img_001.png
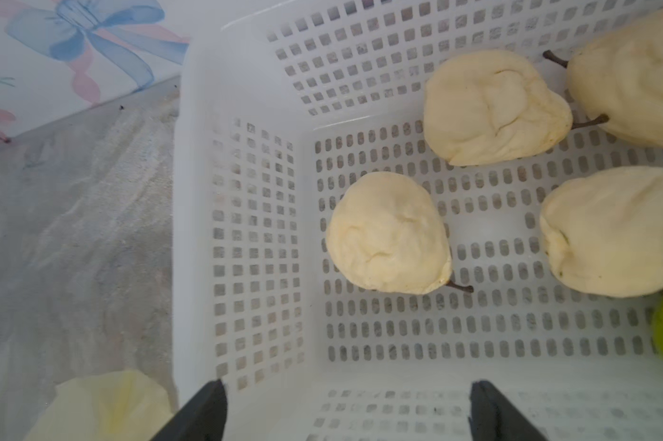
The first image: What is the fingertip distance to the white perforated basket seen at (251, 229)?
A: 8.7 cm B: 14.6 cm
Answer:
B
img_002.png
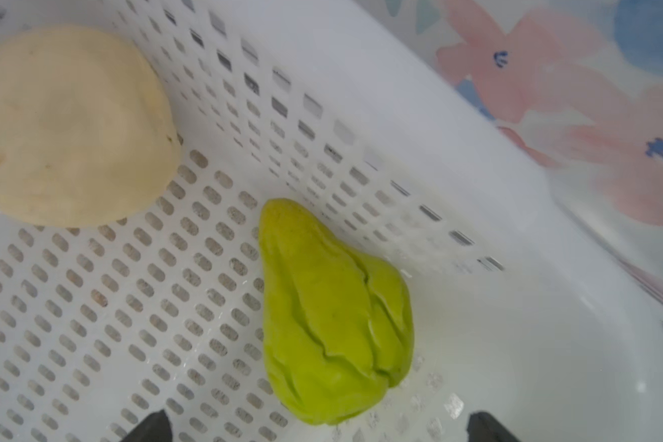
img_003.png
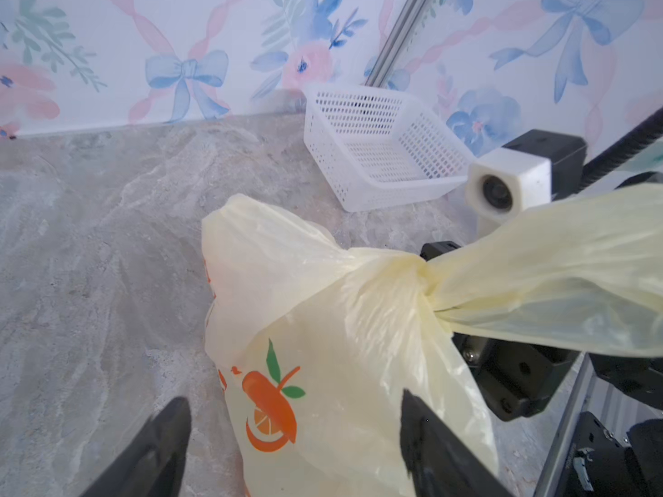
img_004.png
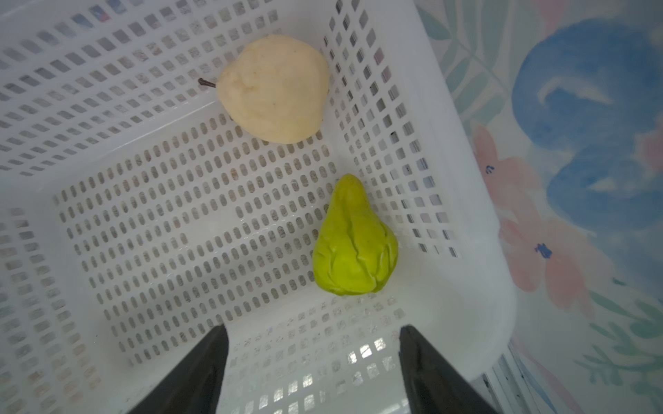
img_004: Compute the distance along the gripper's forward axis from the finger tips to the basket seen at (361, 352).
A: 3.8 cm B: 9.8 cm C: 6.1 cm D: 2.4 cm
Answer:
A
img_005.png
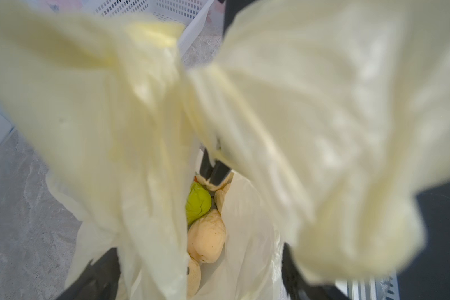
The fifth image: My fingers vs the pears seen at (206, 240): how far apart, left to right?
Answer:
right: 0.6 cm
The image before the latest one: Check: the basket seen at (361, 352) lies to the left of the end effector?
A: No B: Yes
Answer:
A
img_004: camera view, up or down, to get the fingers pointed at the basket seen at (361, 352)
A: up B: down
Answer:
B
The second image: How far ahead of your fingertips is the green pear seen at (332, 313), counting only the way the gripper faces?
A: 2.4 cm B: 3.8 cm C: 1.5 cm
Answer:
B
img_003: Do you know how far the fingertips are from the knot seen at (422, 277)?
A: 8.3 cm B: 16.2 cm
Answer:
A
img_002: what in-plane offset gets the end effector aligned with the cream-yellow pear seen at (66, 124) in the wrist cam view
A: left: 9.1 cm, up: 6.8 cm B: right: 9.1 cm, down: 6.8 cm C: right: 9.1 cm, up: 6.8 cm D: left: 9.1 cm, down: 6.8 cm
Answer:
A
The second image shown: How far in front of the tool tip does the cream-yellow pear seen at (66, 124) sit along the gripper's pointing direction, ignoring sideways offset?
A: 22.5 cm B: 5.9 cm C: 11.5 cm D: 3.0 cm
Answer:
B
